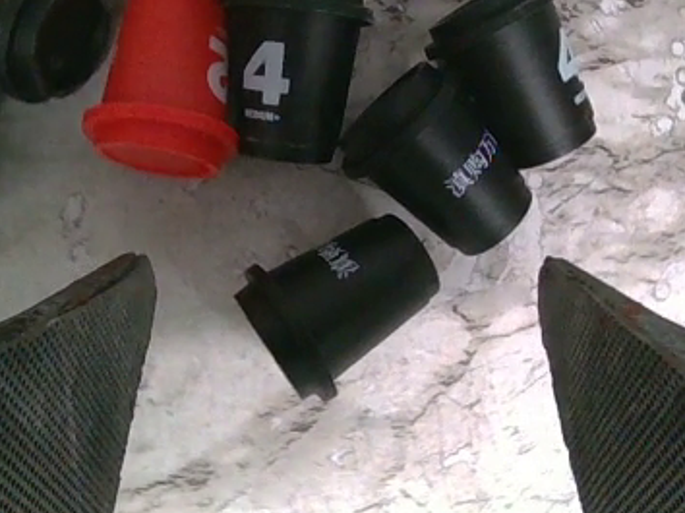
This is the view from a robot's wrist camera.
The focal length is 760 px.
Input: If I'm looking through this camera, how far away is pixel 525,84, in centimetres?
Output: ~17.6 centimetres
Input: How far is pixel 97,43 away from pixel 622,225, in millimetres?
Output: ~147 millimetres
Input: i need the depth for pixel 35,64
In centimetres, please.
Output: ~16.6 centimetres
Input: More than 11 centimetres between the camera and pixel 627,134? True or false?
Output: True
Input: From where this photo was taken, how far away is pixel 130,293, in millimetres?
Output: ~137 millimetres
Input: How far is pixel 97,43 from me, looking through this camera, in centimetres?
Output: ~18.5 centimetres
